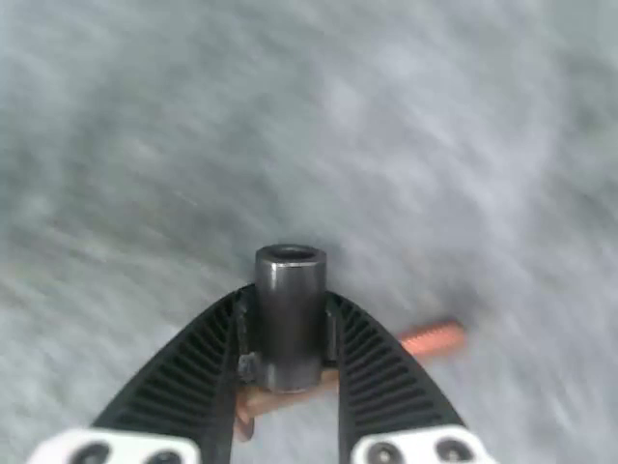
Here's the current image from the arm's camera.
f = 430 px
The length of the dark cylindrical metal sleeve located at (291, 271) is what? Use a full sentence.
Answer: The true length of the dark cylindrical metal sleeve located at (291, 271), not its pixel size, is 3.9 centimeters.
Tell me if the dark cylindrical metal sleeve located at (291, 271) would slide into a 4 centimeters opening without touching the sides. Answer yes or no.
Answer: yes
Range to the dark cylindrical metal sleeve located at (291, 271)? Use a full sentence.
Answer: In this image, the depth of the dark cylindrical metal sleeve located at (291, 271) is roughly 11.0 centimeters.
